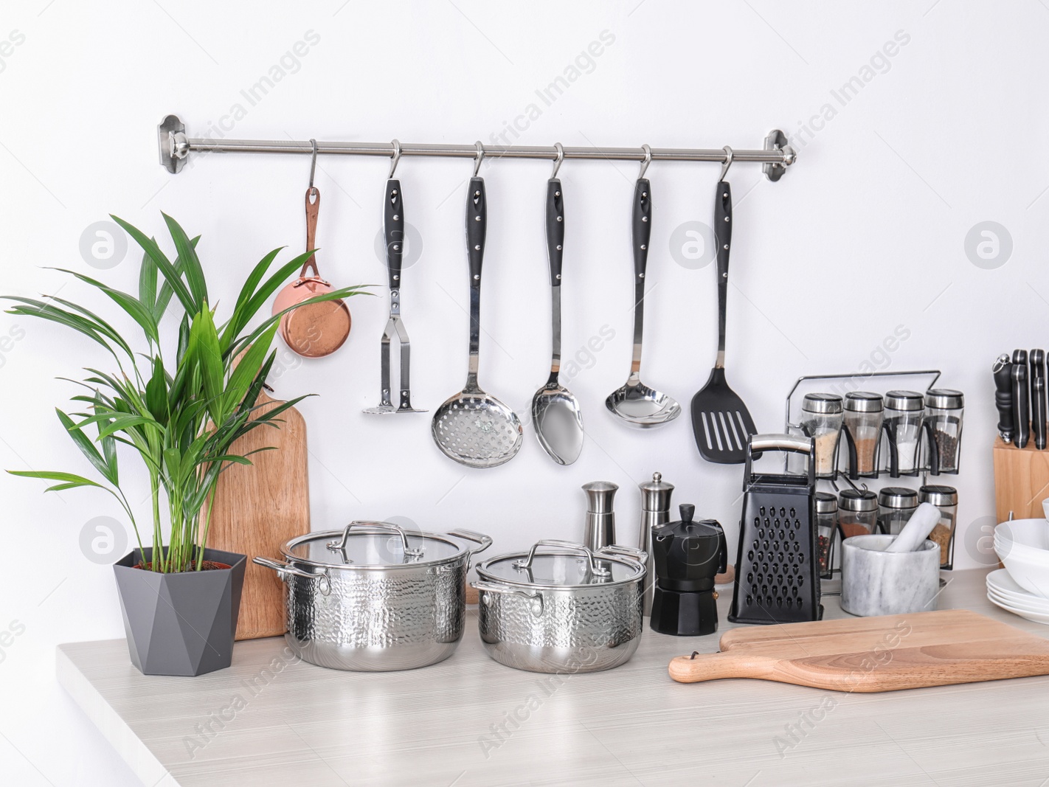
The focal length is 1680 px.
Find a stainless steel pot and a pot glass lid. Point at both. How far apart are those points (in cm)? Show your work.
Stainless steel pot: at (375, 595), depth ≈ 175.6 cm
Pot glass lid: at (372, 545), depth ≈ 186.5 cm
Offset in the image plane ≈ 4.5 cm
Depth offset = 186.5 - 175.6 = 10.9 cm
Total distance = √(offset in the image plane² + depth offset²) = √(4.5² + 10.9²) = 11.8 cm
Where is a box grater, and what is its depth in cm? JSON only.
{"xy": [777, 538], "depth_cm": 195.4}
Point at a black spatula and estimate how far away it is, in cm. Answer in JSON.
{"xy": [717, 394], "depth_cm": 208.3}
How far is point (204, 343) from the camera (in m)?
1.697
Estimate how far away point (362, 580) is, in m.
1.753
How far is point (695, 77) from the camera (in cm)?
204.6
